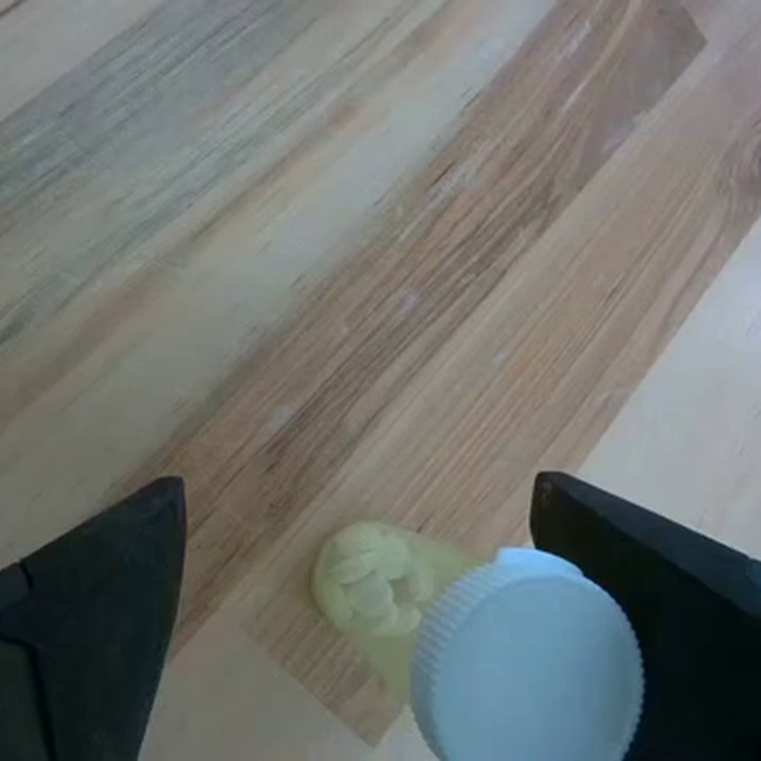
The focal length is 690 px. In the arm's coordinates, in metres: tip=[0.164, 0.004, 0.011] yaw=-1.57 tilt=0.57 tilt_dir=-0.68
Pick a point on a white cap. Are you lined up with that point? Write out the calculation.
White cap: at (525, 656)
Spot straight below the gripper: (302, 496)
Gap right in the image ≈ -0.005 m, after correcting for the viewing angle (in raw pixels, the point is right of the landing spot)
Gap up in the image ≈ -0.011 m
Image right, in the arm's axes = (cos(yaw), sin(yaw)) = (cos(-1.57), sin(-1.57)) = (0.001, -1.000)
Image up, in the arm's axes = (-sin(yaw), cos(yaw)) = (1.000, 0.001)
Move = gap right × image right + gap up × image up = -0.005 × (0.001, -1.000) + (-0.011) × (1.000, 0.001) = (-0.011, 0.005) m
Goal = tip + move = (0.164, 0.004) + (-0.011, 0.005) = (0.153, 0.009) m
Distance to move = √((-0.011)² + 0.005²) = 0.012 m
Lined up (within 0.02 m)? 0.012 < 0.02, so yes
